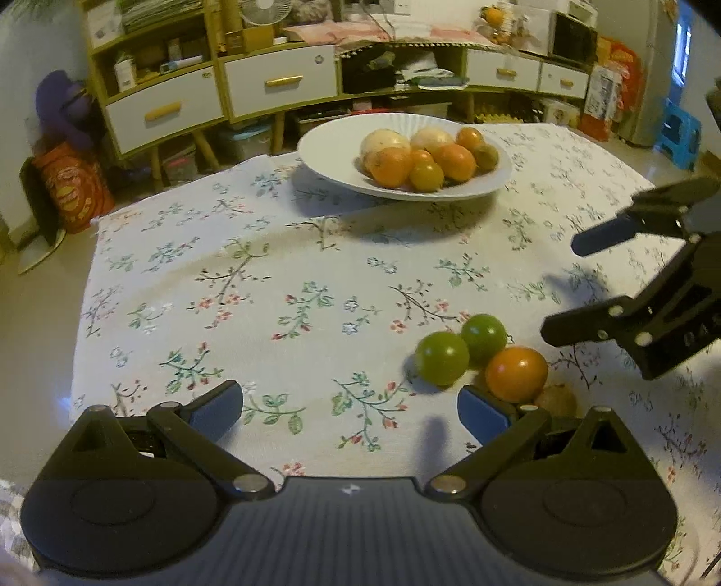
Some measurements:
Quick check: how far is the white plate at pixel [329, 149] from the green fruit at pixel [441, 353]? I need it in mm.

254 millimeters.

Hey, how wide's the green fruit at pixel [441, 353]? I need it in mm.

30 millimeters.

Who's closer to the camera, the white plate at pixel [329, 149] or the orange bag at pixel [88, 190]?

The white plate.

